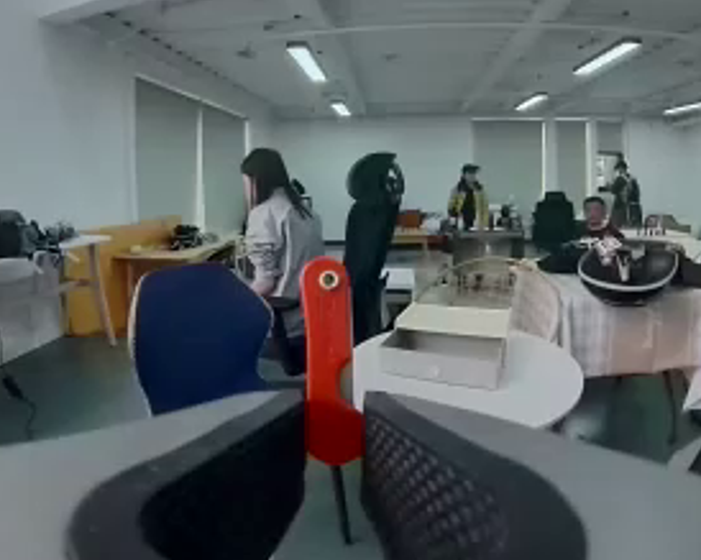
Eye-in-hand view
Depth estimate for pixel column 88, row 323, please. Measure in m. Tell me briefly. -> Pixel column 88, row 323 sits about 2.67 m away.
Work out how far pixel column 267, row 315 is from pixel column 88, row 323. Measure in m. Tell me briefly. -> Close to 2.29 m.
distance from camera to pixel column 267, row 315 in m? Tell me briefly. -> The depth is 1.21 m.
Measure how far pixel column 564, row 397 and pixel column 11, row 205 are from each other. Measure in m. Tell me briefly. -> About 3.10 m.
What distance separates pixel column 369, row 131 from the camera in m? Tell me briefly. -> Roughly 5.03 m.
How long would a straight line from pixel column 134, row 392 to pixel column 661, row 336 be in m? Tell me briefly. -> ~2.41 m
